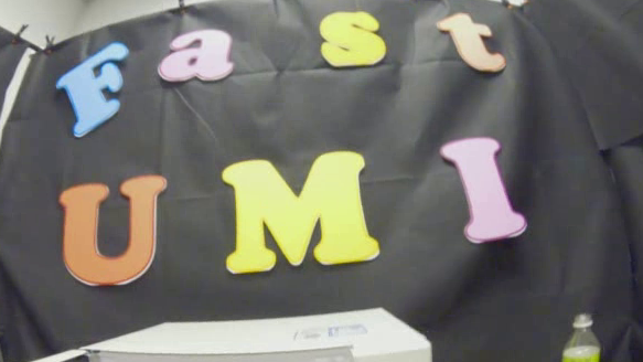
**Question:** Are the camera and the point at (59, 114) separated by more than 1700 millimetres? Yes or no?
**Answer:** no

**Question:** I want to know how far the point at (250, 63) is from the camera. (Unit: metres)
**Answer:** 0.962 metres

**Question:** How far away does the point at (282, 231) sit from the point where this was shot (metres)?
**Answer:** 0.788 metres

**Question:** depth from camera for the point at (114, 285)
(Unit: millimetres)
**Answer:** 683 millimetres

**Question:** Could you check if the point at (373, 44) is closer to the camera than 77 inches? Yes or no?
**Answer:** yes

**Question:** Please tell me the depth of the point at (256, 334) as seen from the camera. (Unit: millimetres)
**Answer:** 454 millimetres

